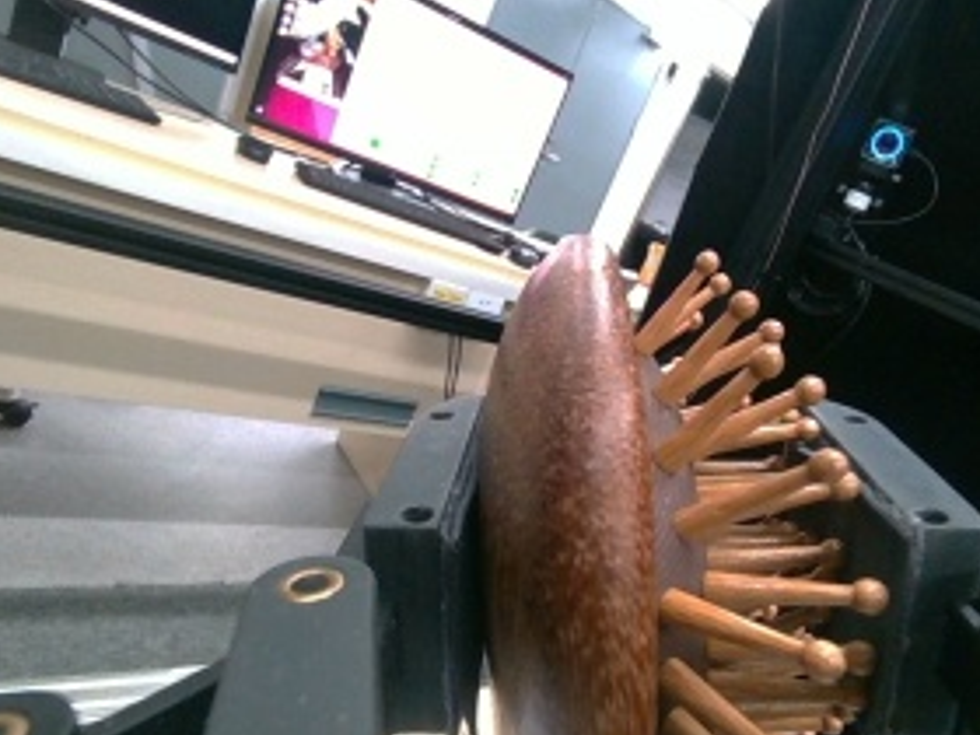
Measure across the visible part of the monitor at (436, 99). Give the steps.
Physical size ~ 60.2 cm
Endpoints: (270, 39), (546, 139)
Size in the image = sqrt((546 - 270)**2 + (139 - 39)**2) = 294 px
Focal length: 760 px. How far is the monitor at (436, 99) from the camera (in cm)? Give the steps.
Depth = focal length * physical size / size in the image = 760 * 60.2 / 294 = 155.6 cm
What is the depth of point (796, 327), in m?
1.46
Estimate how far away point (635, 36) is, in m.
4.55
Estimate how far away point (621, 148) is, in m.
4.85
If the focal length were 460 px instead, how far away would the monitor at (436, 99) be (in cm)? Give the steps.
Depth = focal length * physical size / size in the image = 460 * 60.2 / 294 = 94.2 cm
